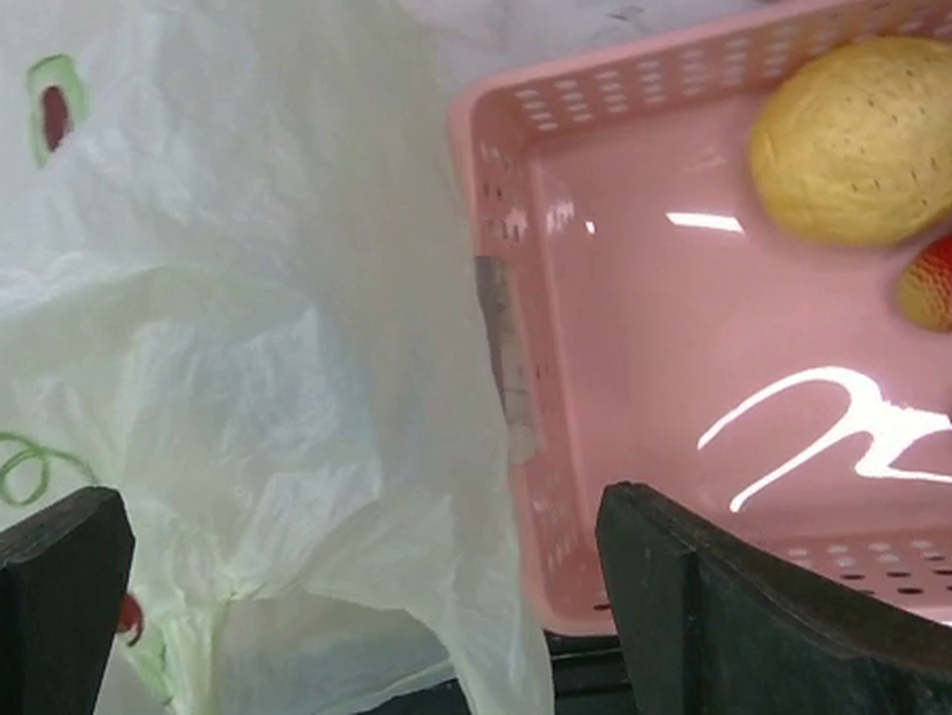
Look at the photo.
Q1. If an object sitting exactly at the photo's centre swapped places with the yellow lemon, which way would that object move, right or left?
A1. right

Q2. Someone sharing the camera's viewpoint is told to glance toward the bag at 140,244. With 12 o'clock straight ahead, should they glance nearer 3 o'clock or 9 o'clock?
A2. 9 o'clock

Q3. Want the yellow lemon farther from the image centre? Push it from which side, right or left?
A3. left

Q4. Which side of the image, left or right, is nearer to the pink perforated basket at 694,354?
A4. right

